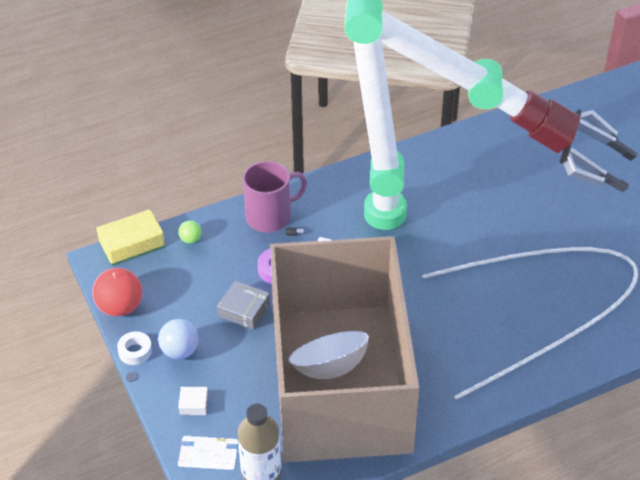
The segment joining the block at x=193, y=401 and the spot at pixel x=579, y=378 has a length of 2 feet.
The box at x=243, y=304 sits 7 feet from the camera.
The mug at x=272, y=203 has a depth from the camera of 7 feet.
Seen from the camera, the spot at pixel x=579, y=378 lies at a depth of 7 feet.
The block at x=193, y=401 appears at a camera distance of 6 feet.
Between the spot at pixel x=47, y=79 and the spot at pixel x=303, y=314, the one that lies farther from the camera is the spot at pixel x=47, y=79.
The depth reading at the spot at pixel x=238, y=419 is 6 feet.
